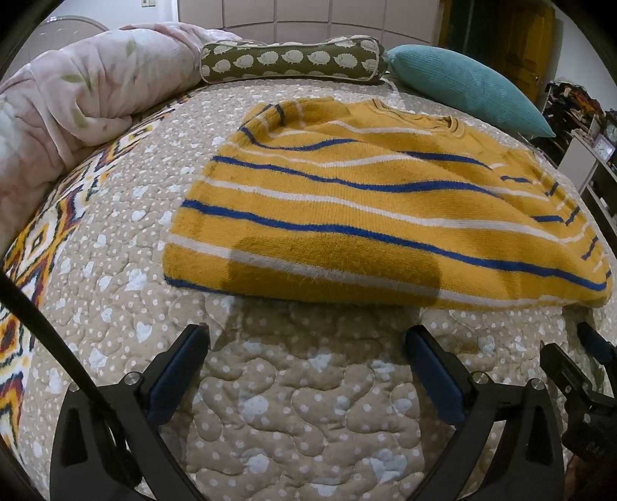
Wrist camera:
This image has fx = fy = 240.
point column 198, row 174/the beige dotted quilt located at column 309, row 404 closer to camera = the beige dotted quilt located at column 309, row 404
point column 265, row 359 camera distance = 3.9 inches
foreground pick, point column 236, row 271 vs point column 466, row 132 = point column 236, row 271
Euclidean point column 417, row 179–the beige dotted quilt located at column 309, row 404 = 5.1 inches
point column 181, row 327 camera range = 4.1 inches
